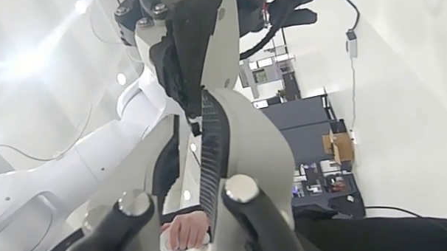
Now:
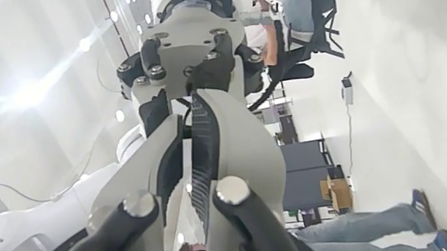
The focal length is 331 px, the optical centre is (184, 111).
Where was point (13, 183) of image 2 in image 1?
[21, 149]
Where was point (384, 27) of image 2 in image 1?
out of view
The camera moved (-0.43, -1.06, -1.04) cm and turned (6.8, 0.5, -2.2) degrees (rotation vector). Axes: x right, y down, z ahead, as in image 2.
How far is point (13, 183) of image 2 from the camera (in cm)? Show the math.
Match in image 1: (21, 149)
Lens distortion: small
With the camera's turn undone = (21, 149) rotated by (-6.8, -0.5, 2.2) degrees = (12, 183)
Disparity in x = 12 - 13 = -1 px, too small to triangulate
Depth ≈ 492.4 cm
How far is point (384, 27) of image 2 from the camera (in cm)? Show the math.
Match in image 1: out of view, so can't triangulate
Depth ≈ 28.9 cm
